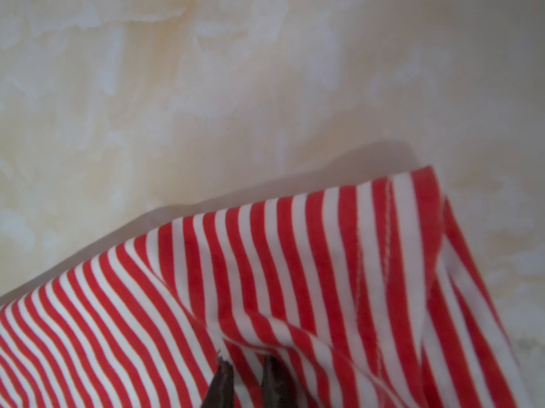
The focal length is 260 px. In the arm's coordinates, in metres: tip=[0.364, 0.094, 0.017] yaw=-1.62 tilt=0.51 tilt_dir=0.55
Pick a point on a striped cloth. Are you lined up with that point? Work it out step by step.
Striped cloth: at (334, 279)
Spot straight below the gripper: (244, 374)
Gap right in the picture ≈ 0.030 m
Gap up in the picture ≈ 0.036 m
Picture right, in the arm's axes = (cos(yaw), sin(yaw)) = (cos(-1.62), sin(-1.62)) = (-0.049, -0.999)
Picture up, in the arm's axes = (-sin(yaw), cos(yaw)) = (0.999, -0.049)
Move = gap right * picture right + gap up * picture up = 0.030 * (-0.049, -0.999) + 0.036 * (0.999, -0.049) = (0.034, -0.032) m
Goal = tip + move = (0.364, 0.094) + (0.034, -0.032) = (0.398, 0.062) m
Length of the move = sqrt(0.034^2 + (-0.032)^2) = 0.047 m
Lined up (within 0.02 m)? 0.047 >= 0.02, so no
